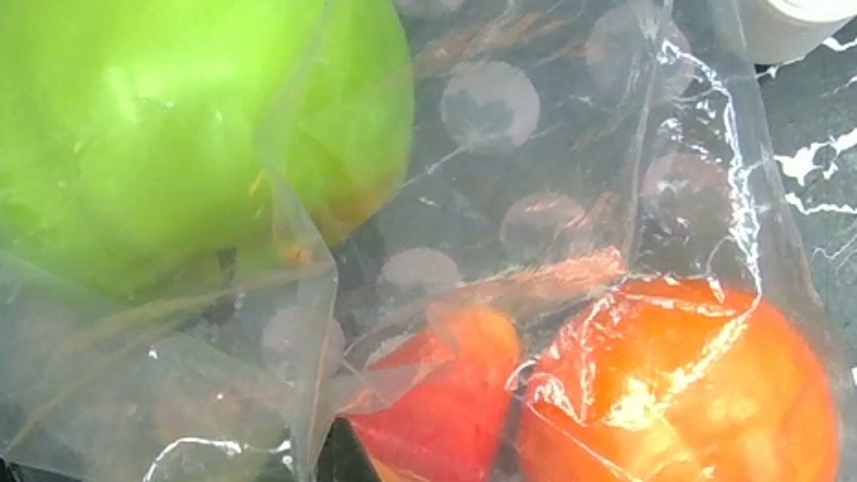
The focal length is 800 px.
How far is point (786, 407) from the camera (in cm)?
17.8
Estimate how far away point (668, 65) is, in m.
0.228
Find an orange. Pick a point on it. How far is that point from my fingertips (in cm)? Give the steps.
Where the fingertips would meet: pixel (318, 434), depth: about 14.9 cm
Orange: pixel (675, 425), depth: about 17.7 cm
Ahead = object depth - fingertip depth = 17.7 - 14.9 = 2.8 cm
Right of the fingertips: about 7.9 cm
Down from the fingertips: about 0.2 cm
Straight-line distance = sqrt(ahead^2 + right^2 + down^2) = sqrt(2.8^2 + 7.9^2 + 0.2^2) = 8.4 cm
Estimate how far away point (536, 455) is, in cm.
19.0
